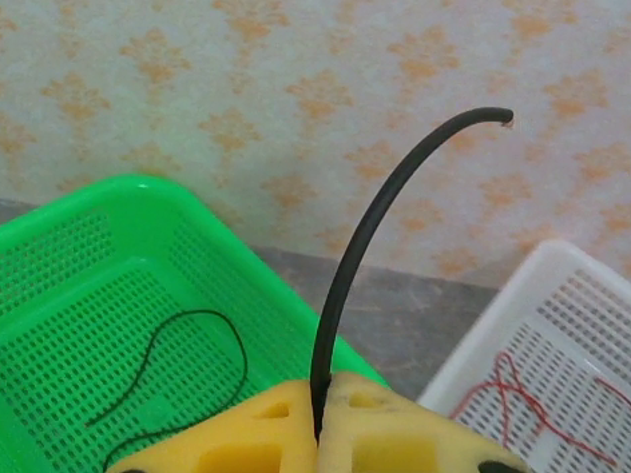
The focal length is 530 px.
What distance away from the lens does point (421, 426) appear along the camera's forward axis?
0.073m

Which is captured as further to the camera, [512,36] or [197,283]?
[197,283]

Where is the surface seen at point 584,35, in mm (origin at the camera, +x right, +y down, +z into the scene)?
(212, -158, 401)

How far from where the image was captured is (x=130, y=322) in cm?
51.9

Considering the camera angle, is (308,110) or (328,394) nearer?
(328,394)

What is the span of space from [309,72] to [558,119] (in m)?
0.229

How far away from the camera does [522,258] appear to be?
0.625 meters

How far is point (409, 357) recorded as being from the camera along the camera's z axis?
1.904 ft

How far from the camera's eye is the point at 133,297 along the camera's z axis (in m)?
0.536

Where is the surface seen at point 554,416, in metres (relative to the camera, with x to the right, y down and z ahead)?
(0.257, 0.193, 0.569)

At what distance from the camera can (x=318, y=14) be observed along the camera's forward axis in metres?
0.399

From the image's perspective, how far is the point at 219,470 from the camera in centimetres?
7.3

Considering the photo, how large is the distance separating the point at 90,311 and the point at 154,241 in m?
0.092

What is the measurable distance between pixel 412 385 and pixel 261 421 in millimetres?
515

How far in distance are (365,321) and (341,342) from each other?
0.143m

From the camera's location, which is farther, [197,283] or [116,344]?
[197,283]

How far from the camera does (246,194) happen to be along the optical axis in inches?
22.05

